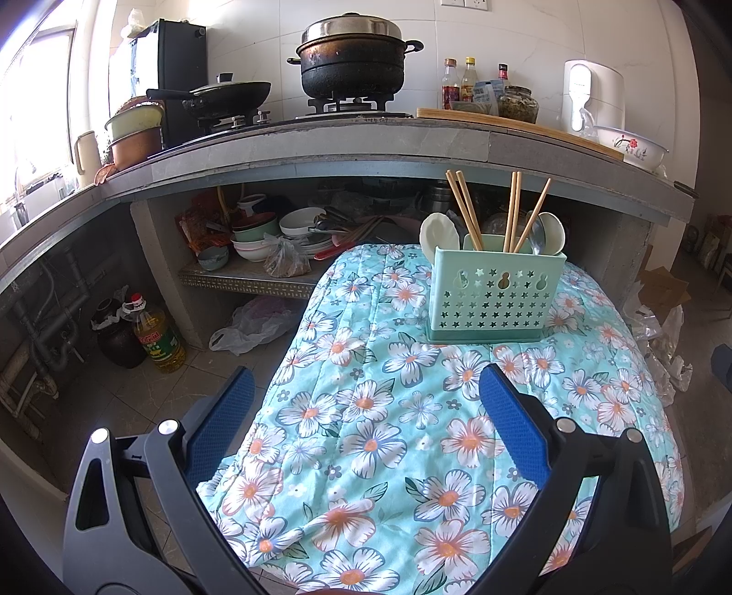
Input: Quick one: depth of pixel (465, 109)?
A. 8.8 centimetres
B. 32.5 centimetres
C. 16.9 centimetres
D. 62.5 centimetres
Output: D
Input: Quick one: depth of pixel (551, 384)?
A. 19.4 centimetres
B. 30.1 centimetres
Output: B
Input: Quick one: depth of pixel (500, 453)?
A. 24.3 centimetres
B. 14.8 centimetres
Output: A
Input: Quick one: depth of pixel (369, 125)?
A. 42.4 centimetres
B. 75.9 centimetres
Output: A
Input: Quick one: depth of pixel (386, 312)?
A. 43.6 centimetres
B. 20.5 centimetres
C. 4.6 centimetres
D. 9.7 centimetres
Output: A
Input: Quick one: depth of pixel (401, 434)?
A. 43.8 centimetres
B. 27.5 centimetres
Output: B
